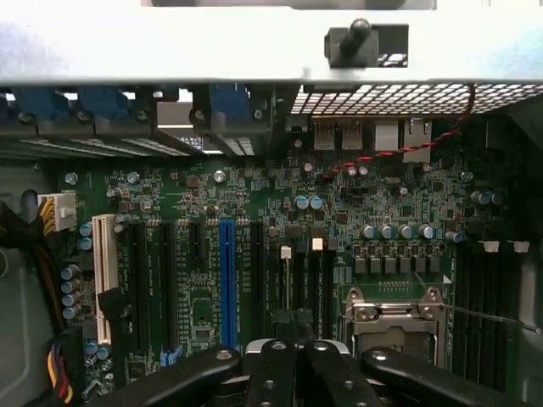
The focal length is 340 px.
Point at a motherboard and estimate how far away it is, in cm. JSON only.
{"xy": [212, 243], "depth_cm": 23.1}
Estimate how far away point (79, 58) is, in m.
0.07
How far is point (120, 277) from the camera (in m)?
0.23
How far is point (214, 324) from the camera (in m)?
0.23
